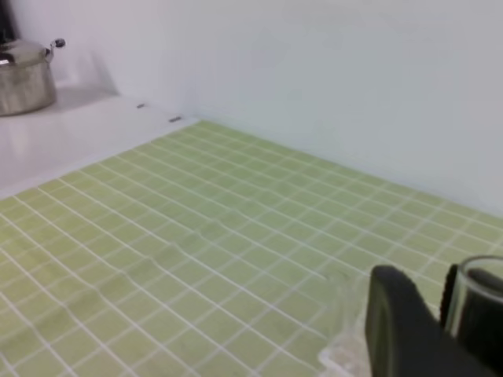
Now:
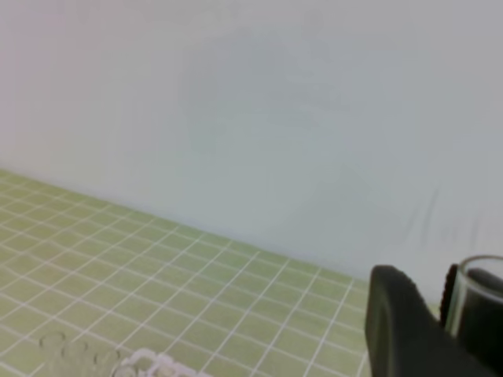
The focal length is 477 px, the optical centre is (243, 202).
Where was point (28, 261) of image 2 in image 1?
[254, 206]
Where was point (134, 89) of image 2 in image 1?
[354, 44]
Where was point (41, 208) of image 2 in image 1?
[256, 160]
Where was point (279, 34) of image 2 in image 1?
out of view
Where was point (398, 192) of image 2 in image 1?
out of view
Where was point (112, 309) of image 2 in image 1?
[335, 256]
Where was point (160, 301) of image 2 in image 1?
[379, 254]
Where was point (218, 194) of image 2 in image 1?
[435, 152]
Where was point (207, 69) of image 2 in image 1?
[439, 21]
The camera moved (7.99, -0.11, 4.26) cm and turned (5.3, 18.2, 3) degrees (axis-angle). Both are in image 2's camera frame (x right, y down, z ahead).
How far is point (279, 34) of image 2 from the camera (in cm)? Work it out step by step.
In image 1: out of view, so can't triangulate
Depth by eye ≈ 58.2 cm
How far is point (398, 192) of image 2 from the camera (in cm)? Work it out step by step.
In image 1: out of view, so can't triangulate
Depth by eye ≈ 59.7 cm
